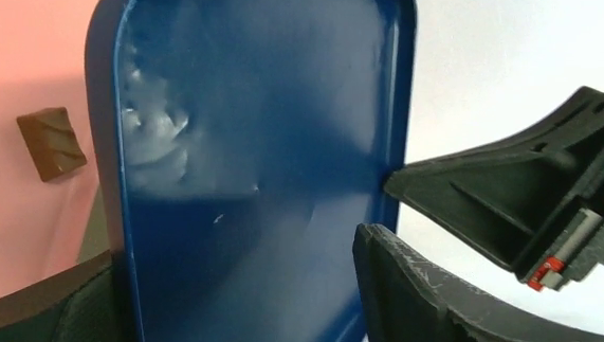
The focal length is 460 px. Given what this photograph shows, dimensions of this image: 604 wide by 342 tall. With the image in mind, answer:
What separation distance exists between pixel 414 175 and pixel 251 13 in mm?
151

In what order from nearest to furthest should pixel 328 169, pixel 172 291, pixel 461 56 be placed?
pixel 172 291 < pixel 328 169 < pixel 461 56

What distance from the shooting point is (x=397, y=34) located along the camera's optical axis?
9.24 inches

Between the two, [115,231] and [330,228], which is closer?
[115,231]

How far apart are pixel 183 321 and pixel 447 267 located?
0.699 m

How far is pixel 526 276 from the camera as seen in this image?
0.231 m

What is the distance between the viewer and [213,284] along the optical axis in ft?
0.471

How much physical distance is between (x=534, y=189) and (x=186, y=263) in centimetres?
18.7

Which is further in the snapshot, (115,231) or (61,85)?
(61,85)

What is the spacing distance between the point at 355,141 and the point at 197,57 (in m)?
0.116

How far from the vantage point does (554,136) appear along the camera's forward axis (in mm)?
233

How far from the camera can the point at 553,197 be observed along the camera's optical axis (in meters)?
0.234

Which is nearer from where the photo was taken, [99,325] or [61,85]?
[99,325]

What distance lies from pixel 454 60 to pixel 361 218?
21.35 inches

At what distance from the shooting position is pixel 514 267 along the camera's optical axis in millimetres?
239

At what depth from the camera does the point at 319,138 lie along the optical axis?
18.9 cm

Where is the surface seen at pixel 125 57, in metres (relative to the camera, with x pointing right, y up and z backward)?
(-0.039, 0.025, -0.099)

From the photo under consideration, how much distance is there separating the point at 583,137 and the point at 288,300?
15.9 centimetres

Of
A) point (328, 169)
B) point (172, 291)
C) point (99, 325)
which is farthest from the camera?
point (328, 169)

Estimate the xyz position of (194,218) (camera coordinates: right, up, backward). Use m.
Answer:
(-0.031, -0.014, -0.130)

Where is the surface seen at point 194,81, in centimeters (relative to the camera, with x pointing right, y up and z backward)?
(-2.9, 2.4, -11.9)

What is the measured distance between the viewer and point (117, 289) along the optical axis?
107 millimetres

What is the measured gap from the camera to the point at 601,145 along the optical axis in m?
0.218
